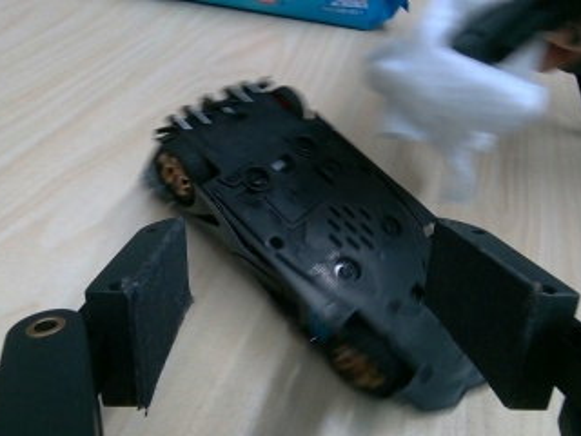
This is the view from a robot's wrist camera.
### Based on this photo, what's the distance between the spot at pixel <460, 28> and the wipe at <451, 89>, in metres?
Roughly 0.023 metres

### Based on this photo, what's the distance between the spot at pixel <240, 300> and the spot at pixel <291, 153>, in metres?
Roughly 0.059 metres

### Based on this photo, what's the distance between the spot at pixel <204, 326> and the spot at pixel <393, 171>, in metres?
Roughly 0.132 metres

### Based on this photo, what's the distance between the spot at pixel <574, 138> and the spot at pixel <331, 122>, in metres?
Roughly 0.185 metres

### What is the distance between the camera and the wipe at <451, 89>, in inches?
Roughly 4.6 inches

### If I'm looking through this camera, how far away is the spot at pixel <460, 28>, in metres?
Roughly 0.123 metres

